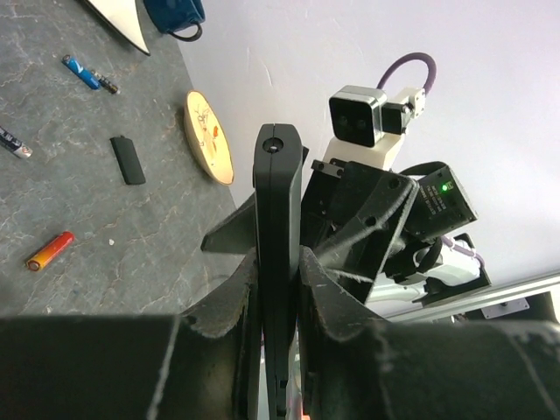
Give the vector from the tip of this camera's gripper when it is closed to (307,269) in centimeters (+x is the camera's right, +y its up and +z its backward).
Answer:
(1.0, 0.0, 3.6)

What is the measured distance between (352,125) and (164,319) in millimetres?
263

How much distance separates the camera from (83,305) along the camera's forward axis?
278 mm

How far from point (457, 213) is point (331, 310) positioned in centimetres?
25.3

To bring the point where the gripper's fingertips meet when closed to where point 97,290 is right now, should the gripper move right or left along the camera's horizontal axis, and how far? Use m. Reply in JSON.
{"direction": "left", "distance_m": 0.163}

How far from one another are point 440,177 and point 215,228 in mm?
197

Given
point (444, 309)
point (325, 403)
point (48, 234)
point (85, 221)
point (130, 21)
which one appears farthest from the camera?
point (444, 309)

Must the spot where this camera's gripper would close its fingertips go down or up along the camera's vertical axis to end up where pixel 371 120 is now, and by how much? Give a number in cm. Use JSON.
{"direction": "up", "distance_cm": 8.9}

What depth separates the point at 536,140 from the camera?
75.0 cm

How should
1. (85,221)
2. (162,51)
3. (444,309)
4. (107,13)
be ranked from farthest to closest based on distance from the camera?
1. (444,309)
2. (162,51)
3. (107,13)
4. (85,221)

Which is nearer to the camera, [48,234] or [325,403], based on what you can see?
[325,403]

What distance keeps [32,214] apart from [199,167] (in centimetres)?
39.4

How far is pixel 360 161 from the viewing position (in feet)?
0.935

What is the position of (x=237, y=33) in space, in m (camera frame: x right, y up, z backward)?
(-0.107, 0.395, -0.760)

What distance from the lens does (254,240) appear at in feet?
0.898

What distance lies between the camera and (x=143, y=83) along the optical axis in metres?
0.513

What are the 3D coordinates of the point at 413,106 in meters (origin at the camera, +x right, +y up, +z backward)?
(0.102, 0.083, -0.273)

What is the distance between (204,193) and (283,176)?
0.557 meters

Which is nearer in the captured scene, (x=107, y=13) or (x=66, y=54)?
(x=66, y=54)

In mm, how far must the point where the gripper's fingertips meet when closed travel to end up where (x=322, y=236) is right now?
130

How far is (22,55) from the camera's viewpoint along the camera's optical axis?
0.297 m

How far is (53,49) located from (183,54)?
473mm

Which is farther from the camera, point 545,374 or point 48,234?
point 48,234

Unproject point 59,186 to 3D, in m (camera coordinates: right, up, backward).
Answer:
(-0.194, 0.021, -0.293)

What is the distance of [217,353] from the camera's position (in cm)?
4.7

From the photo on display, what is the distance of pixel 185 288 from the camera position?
45.1cm

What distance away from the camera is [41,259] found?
9.59 inches
